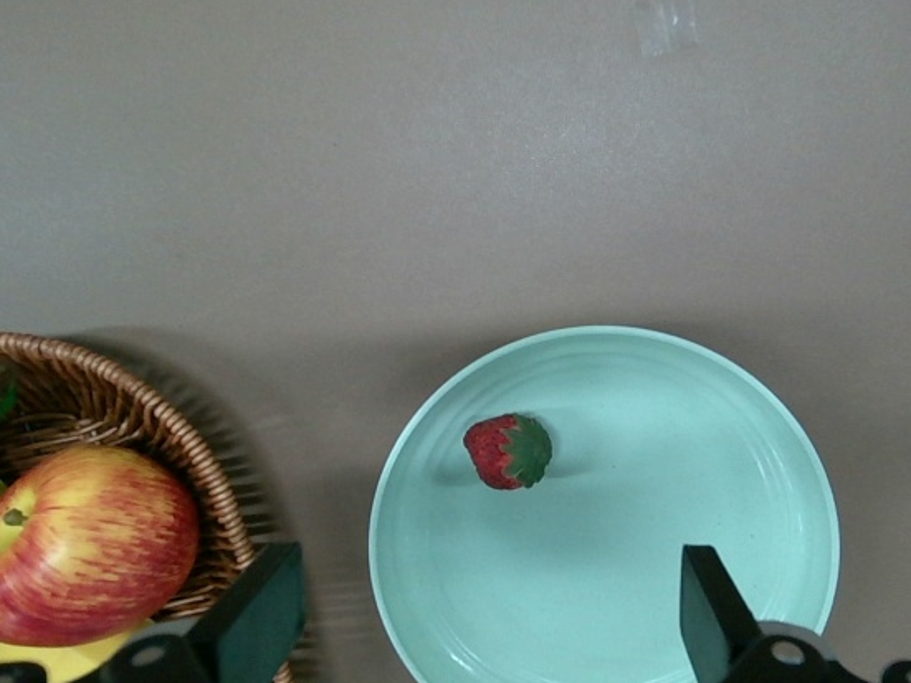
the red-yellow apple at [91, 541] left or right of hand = Left.
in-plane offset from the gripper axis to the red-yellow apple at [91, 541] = 5.9 in left; 1.0 in down.
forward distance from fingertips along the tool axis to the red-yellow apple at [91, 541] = 2.4 in.
